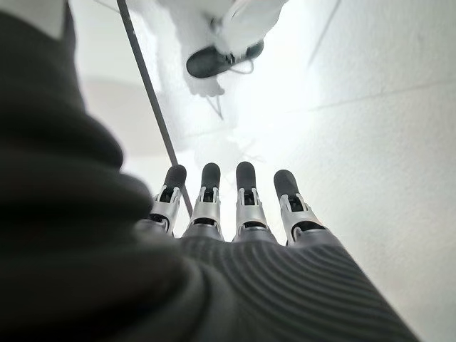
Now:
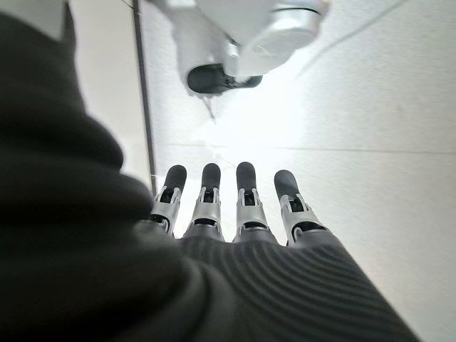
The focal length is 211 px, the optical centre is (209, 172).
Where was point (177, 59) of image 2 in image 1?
[173, 51]
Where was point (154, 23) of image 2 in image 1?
[144, 21]
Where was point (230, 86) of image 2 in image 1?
[231, 64]
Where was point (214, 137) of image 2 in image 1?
[227, 118]
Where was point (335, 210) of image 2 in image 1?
[371, 164]
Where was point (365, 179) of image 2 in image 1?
[398, 124]
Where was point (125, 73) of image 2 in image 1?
[128, 77]
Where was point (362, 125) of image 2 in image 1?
[381, 65]
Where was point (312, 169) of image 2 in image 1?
[336, 126]
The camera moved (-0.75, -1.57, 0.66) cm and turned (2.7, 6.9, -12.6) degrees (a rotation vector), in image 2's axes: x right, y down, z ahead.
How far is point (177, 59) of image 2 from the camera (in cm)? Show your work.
In image 1: (173, 51)
Lens distortion: small
Corrected for the turn = (173, 51) rotated by (-2.7, -6.9, 12.6) degrees = (174, 54)
Disparity in y = 54 - 59 = -5 px, too small to triangulate
Depth: about 50.5 cm
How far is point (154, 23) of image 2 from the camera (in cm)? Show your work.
In image 1: (144, 21)
Lens distortion: small
Corrected for the turn = (144, 21) rotated by (-2.7, -6.9, 12.6) degrees = (152, 17)
Disparity in y = 17 - 23 = -6 px, too small to triangulate
Depth: about 48.2 cm
